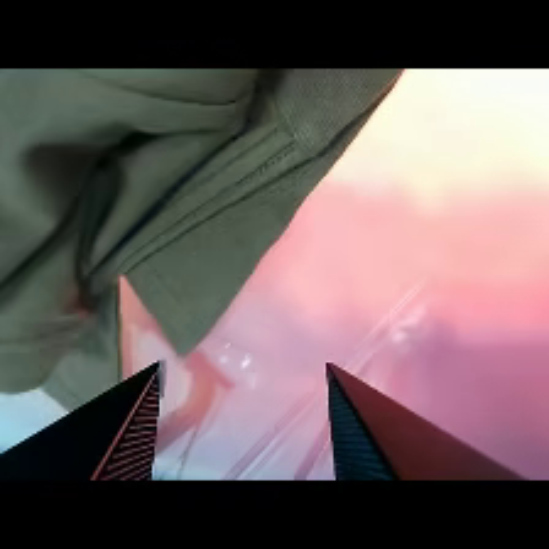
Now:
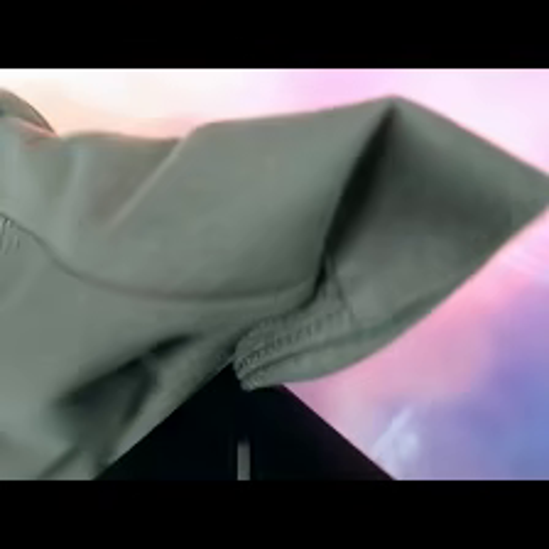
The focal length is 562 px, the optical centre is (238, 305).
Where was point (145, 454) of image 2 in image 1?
on the gripper
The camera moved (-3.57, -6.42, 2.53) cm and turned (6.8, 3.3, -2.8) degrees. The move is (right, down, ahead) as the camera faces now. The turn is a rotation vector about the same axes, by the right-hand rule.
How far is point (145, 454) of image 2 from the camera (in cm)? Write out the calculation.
Same point in image 1: it moves with the camera, so can't triangulate
Estimated depth ≈ 13.1 cm
